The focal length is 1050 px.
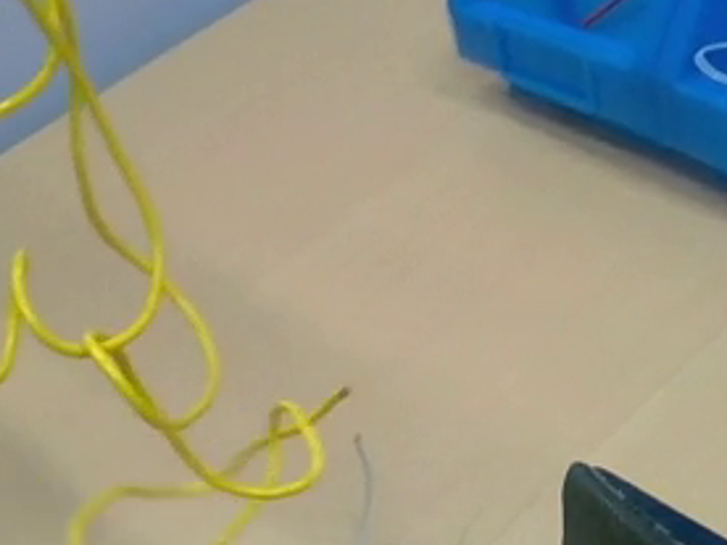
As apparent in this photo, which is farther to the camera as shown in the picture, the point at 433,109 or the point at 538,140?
the point at 433,109

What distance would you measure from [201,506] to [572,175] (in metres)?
0.243

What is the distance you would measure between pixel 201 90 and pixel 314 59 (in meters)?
0.080

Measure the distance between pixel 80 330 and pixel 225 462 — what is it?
0.146 meters

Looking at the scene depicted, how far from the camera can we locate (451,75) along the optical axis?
2.073ft

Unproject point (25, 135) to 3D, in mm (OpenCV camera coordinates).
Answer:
(-257, -103, 783)

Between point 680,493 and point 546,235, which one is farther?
point 546,235

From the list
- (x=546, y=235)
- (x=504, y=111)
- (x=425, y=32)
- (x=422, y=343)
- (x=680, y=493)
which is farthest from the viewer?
(x=425, y=32)

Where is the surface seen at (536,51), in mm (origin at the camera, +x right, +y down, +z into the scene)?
(84, -107, 528)

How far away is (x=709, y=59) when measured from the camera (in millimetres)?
452

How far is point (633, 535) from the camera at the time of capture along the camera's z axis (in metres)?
0.119

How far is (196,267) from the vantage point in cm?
54.4

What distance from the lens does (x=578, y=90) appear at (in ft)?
1.687

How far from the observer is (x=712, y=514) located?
13.44 inches

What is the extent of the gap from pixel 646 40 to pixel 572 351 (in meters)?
0.140

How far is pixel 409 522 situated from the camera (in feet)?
1.215

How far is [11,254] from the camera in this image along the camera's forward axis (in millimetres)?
609
